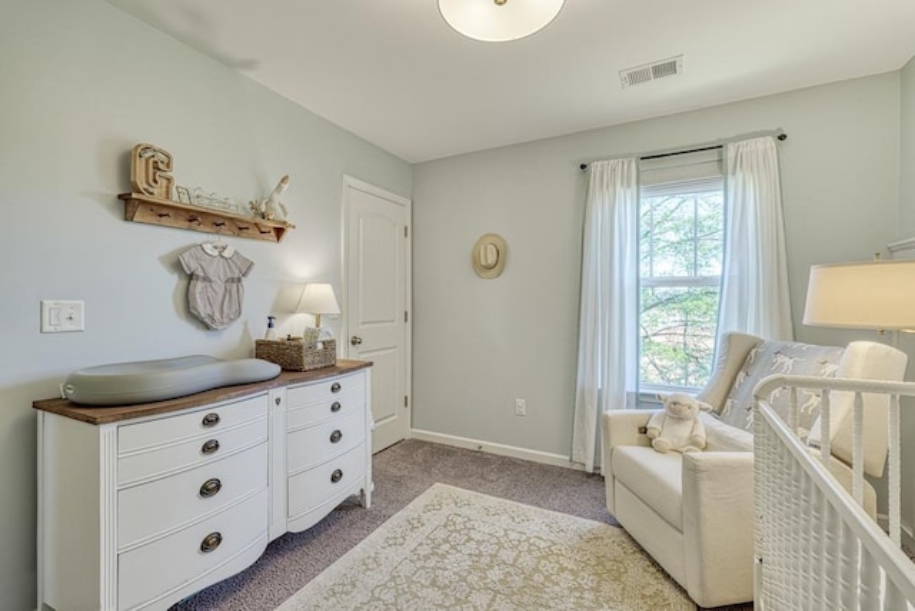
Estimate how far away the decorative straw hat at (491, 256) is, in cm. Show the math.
Edge pixels: (489, 233), (489, 279)
Actual size ≈ 36.2 cm
Size in pixels = 279 − 233 = 46 px
Focal length ≈ 420 px
Distance = focal length × actual size / size in pixels = 420 × 36.2 / 46 = 330.5 cm
